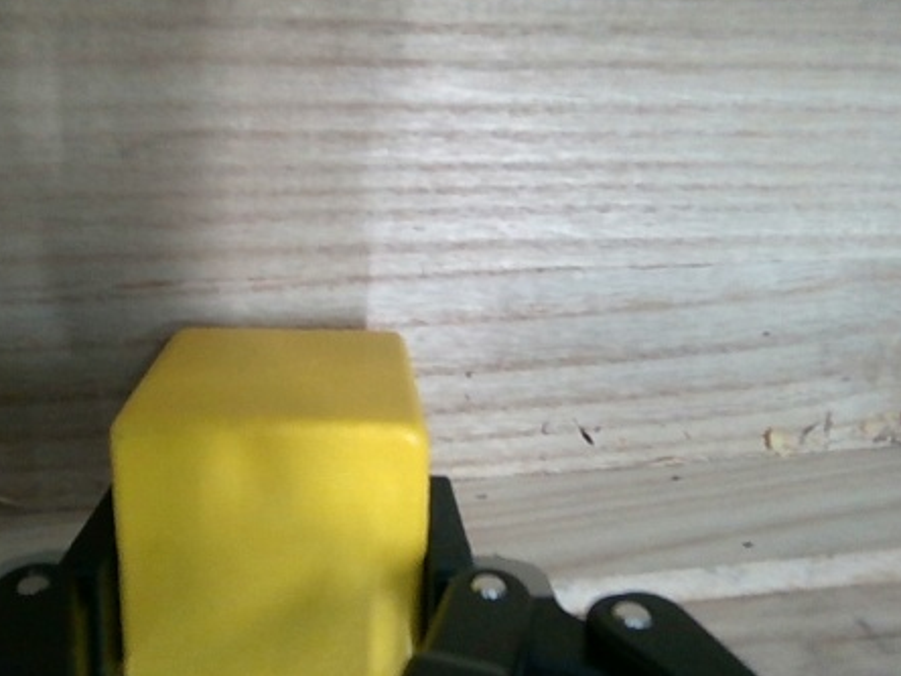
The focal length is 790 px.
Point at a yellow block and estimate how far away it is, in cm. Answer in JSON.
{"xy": [268, 447], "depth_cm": 12.4}
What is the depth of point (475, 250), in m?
0.180
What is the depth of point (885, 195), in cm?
19.0
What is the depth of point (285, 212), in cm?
17.2
